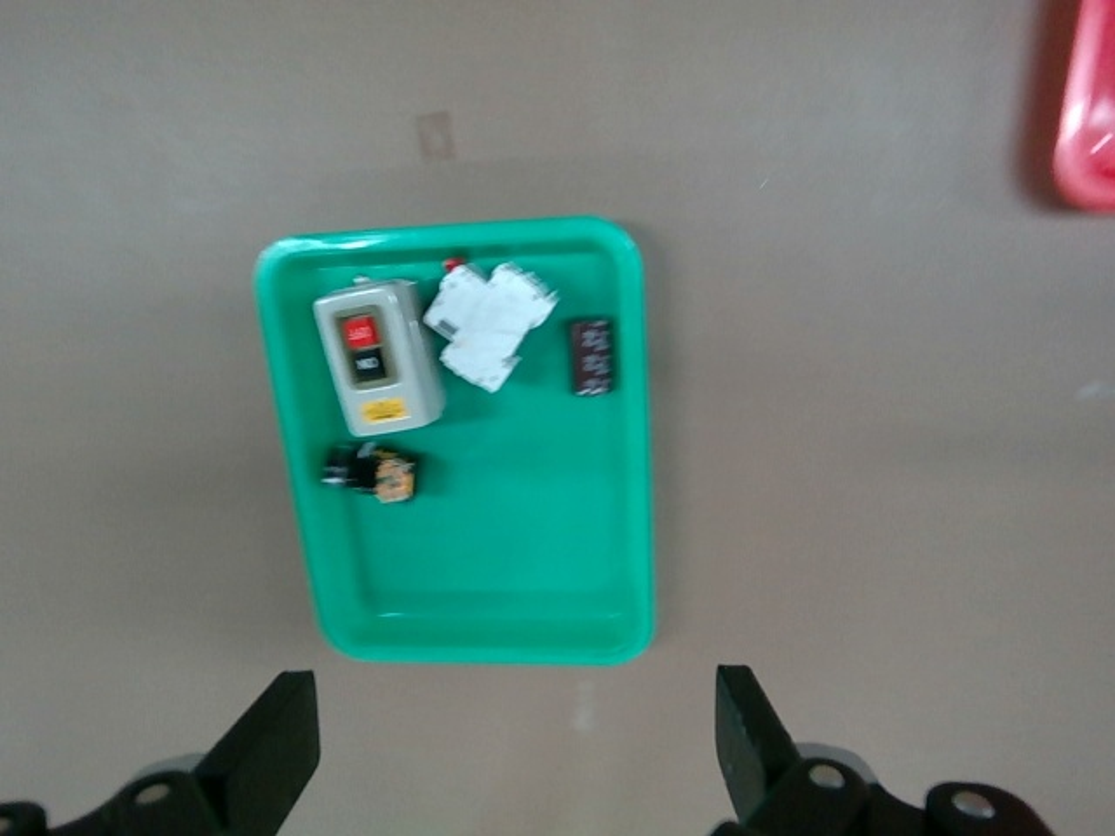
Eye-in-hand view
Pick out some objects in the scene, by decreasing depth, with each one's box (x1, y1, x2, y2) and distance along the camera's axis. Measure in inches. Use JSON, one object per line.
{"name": "green plastic tray", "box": [256, 218, 653, 664], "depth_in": 20.6}
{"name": "black rectangular component", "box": [570, 319, 613, 395], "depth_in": 17.8}
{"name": "white plastic part", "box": [423, 263, 558, 392], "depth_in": 17.4}

